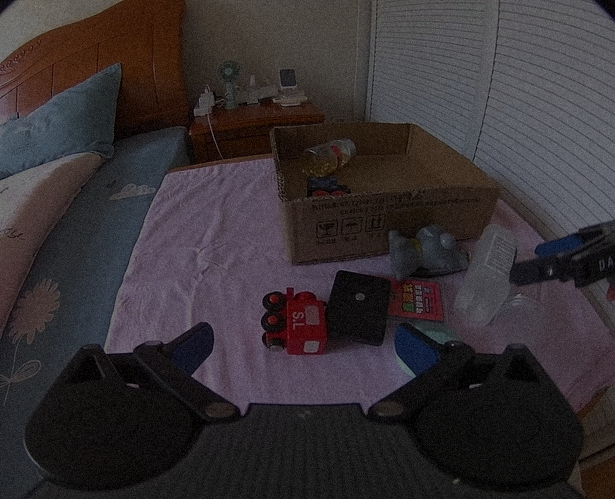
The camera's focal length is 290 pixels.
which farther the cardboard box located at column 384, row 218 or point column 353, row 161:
Point column 353, row 161.
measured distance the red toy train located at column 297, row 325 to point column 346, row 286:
6.1 cm.
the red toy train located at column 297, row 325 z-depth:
20.8 cm.
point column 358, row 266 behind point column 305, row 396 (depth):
9.7 cm.
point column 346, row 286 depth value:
24.6 cm.
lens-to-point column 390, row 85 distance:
101.5 cm.
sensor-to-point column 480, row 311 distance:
22.0 cm.
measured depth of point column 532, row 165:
45.4 cm.
